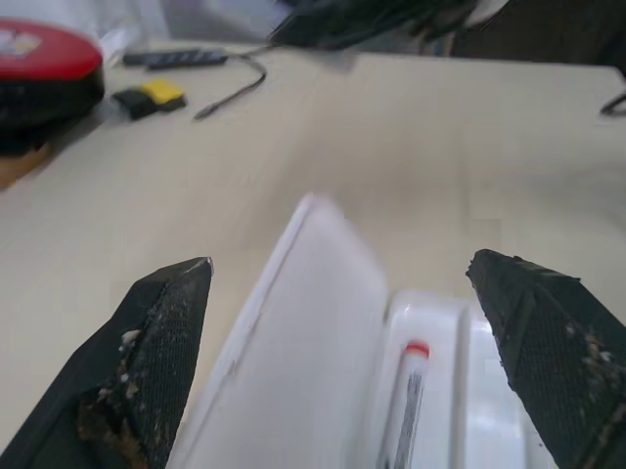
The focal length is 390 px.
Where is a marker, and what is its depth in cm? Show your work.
Pixel: (403, 419)
Edge pixels: (391, 403), (418, 408)
Size in pixels = √((418 - 391)² + (408 - 403)²) = 27 px
True size ≈ 1.4 cm
Depth = focal length · true size / size in pixels = 390 · 1.4 / 27 = 20.2 cm
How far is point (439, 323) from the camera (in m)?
0.242
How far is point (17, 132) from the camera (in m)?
0.353
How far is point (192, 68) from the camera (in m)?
0.571
